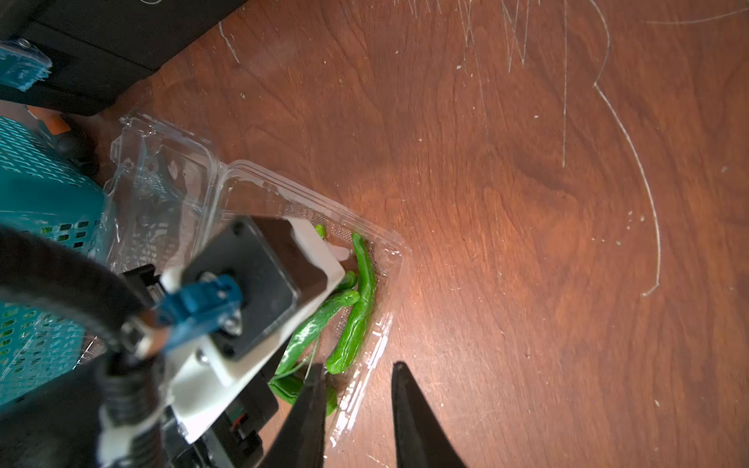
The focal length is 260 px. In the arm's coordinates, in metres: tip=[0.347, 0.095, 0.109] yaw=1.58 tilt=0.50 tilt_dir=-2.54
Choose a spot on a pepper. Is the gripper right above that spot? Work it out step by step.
Pepper: pixel (347, 350)
Where the gripper would land: (408, 300)
Offset right in the image ≈ -0.043 m
Offset up in the image ≈ -0.038 m
Image right, in the arm's axes = (cos(yaw), sin(yaw)) = (cos(1.58), sin(1.58)) = (-0.009, 1.000)
Image up, in the arm's axes = (-sin(yaw), cos(yaw)) = (-1.000, -0.009)
Move = offset right × image right + offset up × image up = -0.043 × (-0.009, 1.000) + (-0.038) × (-1.000, -0.009) = (0.038, -0.043) m
New position = tip + move = (0.347, 0.095) + (0.038, -0.043) = (0.385, 0.052) m
Distance to move = √(0.038² + (-0.043)²) = 0.057 m
Lined up (within 0.02 m)? 0.057 ≥ 0.02, so no
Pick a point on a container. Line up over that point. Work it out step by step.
Container: pixel (178, 194)
Where the gripper would land: (408, 300)
Offset right in the image ≈ -0.216 m
Offset up in the image ≈ 0.075 m
Image right, in the arm's axes = (cos(yaw), sin(yaw)) = (cos(1.58), sin(1.58)) = (-0.009, 1.000)
Image up, in the arm's axes = (-sin(yaw), cos(yaw)) = (-1.000, -0.009)
Move = offset right × image right + offset up × image up = -0.216 × (-0.009, 1.000) + 0.075 × (-1.000, -0.009) = (-0.073, -0.217) m
New position = tip + move = (0.347, 0.095) + (-0.073, -0.217) = (0.274, -0.122) m
Distance to move = √((-0.073)² + (-0.217)²) = 0.229 m
Lined up before moving (within 0.02 m)? 0.229 ≥ 0.02, so no
